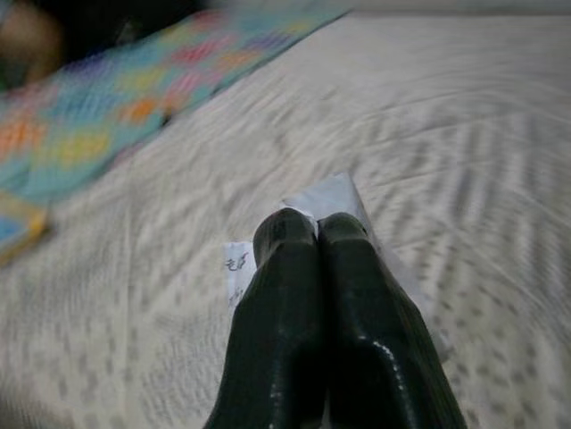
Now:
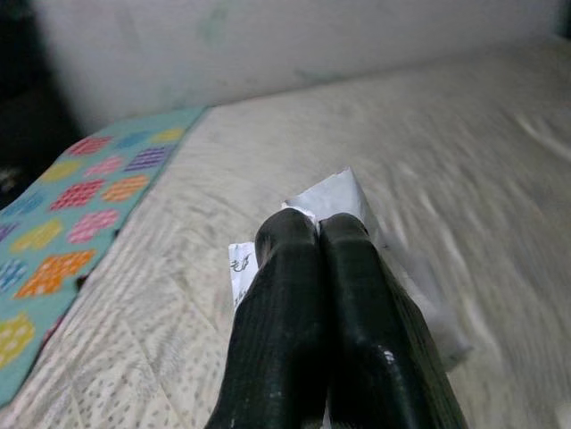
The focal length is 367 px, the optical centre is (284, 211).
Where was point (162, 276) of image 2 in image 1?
[256, 135]
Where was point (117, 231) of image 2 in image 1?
[217, 89]
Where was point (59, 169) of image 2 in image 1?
[180, 33]
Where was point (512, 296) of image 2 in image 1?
out of view
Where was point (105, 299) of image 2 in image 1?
[188, 140]
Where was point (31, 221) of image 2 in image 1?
[141, 66]
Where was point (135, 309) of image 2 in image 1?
[216, 156]
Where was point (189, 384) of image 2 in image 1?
hidden
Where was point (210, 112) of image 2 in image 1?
[349, 17]
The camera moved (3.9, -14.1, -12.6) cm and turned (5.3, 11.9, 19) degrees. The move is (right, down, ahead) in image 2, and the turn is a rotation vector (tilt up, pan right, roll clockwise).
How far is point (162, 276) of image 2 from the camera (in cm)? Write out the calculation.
Match in image 1: (256, 135)
Lens distortion: small
With the camera's turn undone = (256, 135) rotated by (-5.3, -11.9, -19) degrees = (160, 193)
Disparity in y = 193 − 276 = -83 px
Pixels from centre = 193 − 211 = -18 px
Depth = (focal length × move down − pixels from centre × move ahead) / disparity = (367 × (-14.1) − (-18) × (-12.6)) / (-83) = (-5174.7 − 226.8) / (-83) = -5401.5 / (-83) = 65.1 cm
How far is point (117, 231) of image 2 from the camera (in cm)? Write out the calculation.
Match in image 1: (217, 89)
Lens distortion: small
With the camera's turn undone = (217, 89) rotated by (-5.3, -11.9, -19) degrees = (105, 160)
Disparity in y = 160 − 231 = -71 px
Pixels from centre = 160 − 211 = -51 px
Depth = (focal length × move down − pixels from centre × move ahead) / disparity = (367 × (-14.1) − (-51) × (-12.6)) / (-71) = (-5174.7 − 642.6) / (-71) = -5817.3 / (-71) = 81.9 cm
